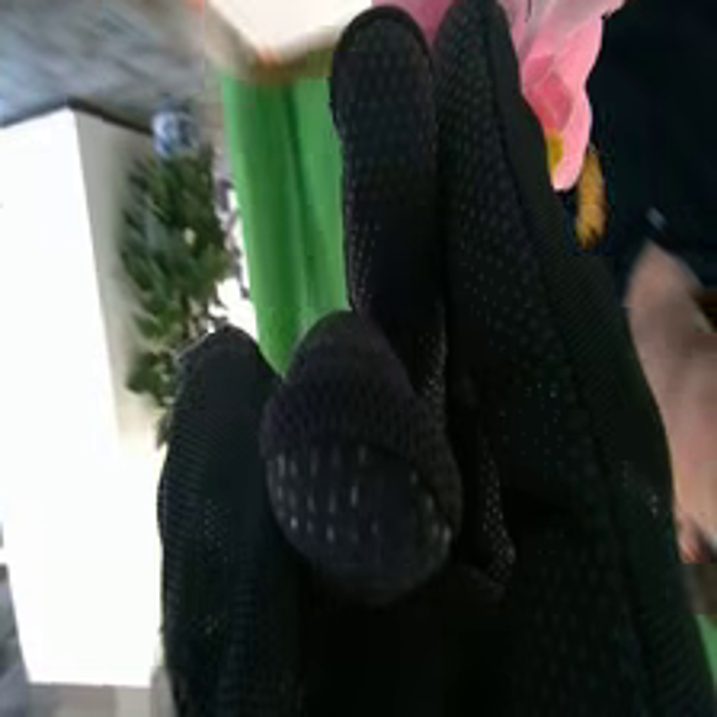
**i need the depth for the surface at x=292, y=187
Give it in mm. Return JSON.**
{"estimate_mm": 1375}

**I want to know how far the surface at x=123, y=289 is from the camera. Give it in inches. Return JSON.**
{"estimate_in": 100.8}

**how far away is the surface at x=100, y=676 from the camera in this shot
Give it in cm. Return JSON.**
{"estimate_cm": 267.2}

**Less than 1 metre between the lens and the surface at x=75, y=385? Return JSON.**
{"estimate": false}

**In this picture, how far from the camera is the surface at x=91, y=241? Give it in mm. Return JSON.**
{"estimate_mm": 2351}

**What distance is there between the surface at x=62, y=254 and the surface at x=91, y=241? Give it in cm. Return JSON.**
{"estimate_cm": 21.0}

